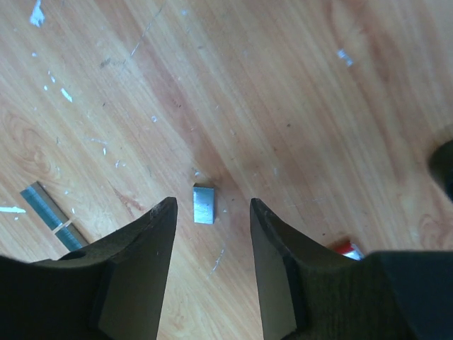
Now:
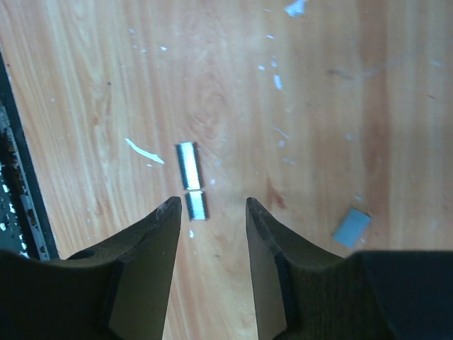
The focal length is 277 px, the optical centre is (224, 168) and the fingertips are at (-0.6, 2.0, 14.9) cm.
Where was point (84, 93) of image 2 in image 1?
out of view
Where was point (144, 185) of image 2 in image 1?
[23, 238]
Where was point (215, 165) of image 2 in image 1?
[65, 195]
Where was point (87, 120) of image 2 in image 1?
out of view
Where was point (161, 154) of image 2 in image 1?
[18, 205]
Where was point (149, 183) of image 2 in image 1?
[26, 233]
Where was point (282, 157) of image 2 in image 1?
[113, 164]
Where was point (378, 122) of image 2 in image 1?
[169, 92]
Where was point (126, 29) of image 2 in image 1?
out of view
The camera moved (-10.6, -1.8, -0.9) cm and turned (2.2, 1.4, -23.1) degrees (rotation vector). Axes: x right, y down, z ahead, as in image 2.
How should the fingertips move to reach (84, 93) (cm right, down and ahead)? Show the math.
Same point in image 1: out of view, so can't triangulate
Depth ≈ 20.6 cm
Right of the camera = (x - centre x) · depth / focal length = (84 - 224) · 20.6 / 277 = -10.4 cm
Down from the camera = (y - centre y) · depth / focal length = (93 - 168) · 20.6 / 277 = -5.6 cm
Offset = (right, down, depth) - fingertips = (-10.4, -5.6, 20.6) - (-0.6, 2.0, 14.9) = (-9.8, -7.6, 5.7) cm
If I closed now, would that point be between the fingertips? no
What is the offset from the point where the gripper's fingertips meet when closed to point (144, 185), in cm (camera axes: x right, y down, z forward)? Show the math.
Same point in image 1: (23, 238)
Lens distortion: small
With the camera's turn undone = (23, 238) rotated by (-2.2, -1.4, 23.1) degrees = (-2, 162)
Disparity in x = -2 - 144 = -146 px
Pixels from centre = -2 - 224 = -226 px
Depth = (focal length · move right - pixels from centre · move ahead) / disparity = (277 · (-10.6) - (-226) · (-0.9)) / (-146) = (-2936.2 - 203.4) / (-146) = -3139.6 / (-146) = 21.5 cm
Right of the camera = (x - centre x) · depth / focal length = (144 - 224) · 21.5 / 277 = -6.2 cm
Down from the camera = (y - centre y) · depth / focal length = (185 - 168) · 21.5 / 277 = 1.3 cm
Offset = (right, down, depth) - fingertips = (-6.2, 1.3, 21.5) - (-0.6, 2.0, 14.9) = (-5.6, -0.7, 6.6) cm
If I closed now, would that point be between the fingertips? no
